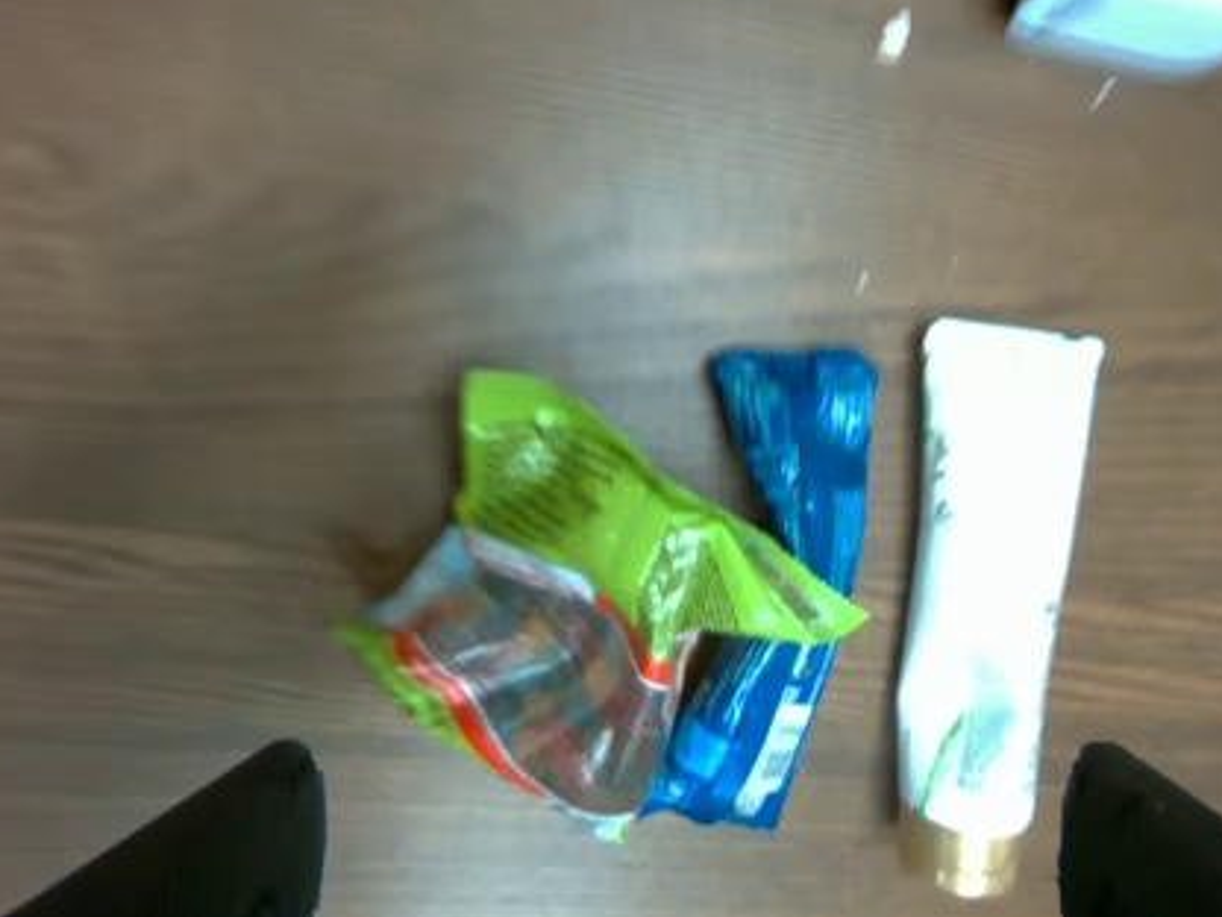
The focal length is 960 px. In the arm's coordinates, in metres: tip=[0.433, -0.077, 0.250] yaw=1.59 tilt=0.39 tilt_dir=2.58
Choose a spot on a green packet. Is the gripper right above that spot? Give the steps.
Green packet: pixel (568, 495)
Where the gripper would land: (526, 476)
Gap right in the image: about 0.013 m
Gap up in the image: about -0.005 m
Image right, in the arm's axes = (cos(yaw), sin(yaw)) = (cos(1.59), sin(1.59)) = (-0.019, 1.000)
Image up, in the arm's axes = (-sin(yaw), cos(yaw)) = (-1.000, -0.019)
Move = gap right * image right + gap up * image up = 0.013 * (-0.019, 1.000) + (-0.005) * (-1.000, -0.019) = (0.005, 0.013) m
Goal = tip + move = (0.433, -0.077) + (0.005, 0.013) = (0.438, -0.064) m
Length of the move = sqrt(0.005^2 + 0.013^2) = 0.014 m
Lined up (within 0.02 m)? 0.014 < 0.02, so yes
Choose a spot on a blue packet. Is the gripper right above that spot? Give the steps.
Blue packet: pixel (797, 395)
Where the gripper would land: (526, 476)
Gap right in the image: about 0.096 m
Gap up in the image: about 0.024 m
Image right, in the arm's axes = (cos(yaw), sin(yaw)) = (cos(1.59), sin(1.59)) = (-0.019, 1.000)
Image up, in the arm's axes = (-sin(yaw), cos(yaw)) = (-1.000, -0.019)
Move = gap right * image right + gap up * image up = 0.096 * (-0.019, 1.000) + 0.024 * (-1.000, -0.019) = (-0.026, 0.096) m
Goal = tip + move = (0.433, -0.077) + (-0.026, 0.096) = (0.407, 0.019) m
Length of the move = sqrt((-0.026)^2 + 0.096^2) = 0.099 m
Lined up (within 0.02 m)? 0.099 >= 0.02, so no
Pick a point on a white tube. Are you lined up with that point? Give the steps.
White tube: pixel (1011, 377)
Where the gripper would land: (526, 476)
Gap right in the image: about 0.186 m
Gap up in the image: about 0.030 m
Image right, in the arm's axes = (cos(yaw), sin(yaw)) = (cos(1.59), sin(1.59)) = (-0.019, 1.000)
Image up, in the arm's axes = (-sin(yaw), cos(yaw)) = (-1.000, -0.019)
Move = gap right * image right + gap up * image up = 0.186 * (-0.019, 1.000) + 0.030 * (-1.000, -0.019) = (-0.034, 0.185) m
Goal = tip + move = (0.433, -0.077) + (-0.034, 0.185) = (0.399, 0.108) m
Length of the move = sqrt((-0.034)^2 + 0.185^2) = 0.188 m
Lined up (within 0.02 m)? 0.188 >= 0.02, so no
